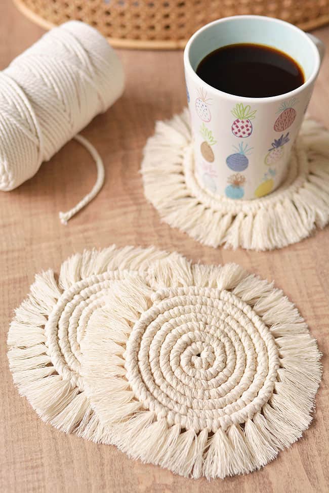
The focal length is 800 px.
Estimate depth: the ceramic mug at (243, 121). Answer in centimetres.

I'd say 50.3 centimetres.

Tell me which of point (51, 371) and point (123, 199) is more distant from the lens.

Point (123, 199), by depth.

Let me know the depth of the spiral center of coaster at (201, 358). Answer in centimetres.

About 49.2 centimetres from the camera.

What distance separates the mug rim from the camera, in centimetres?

That's 49.0 centimetres.

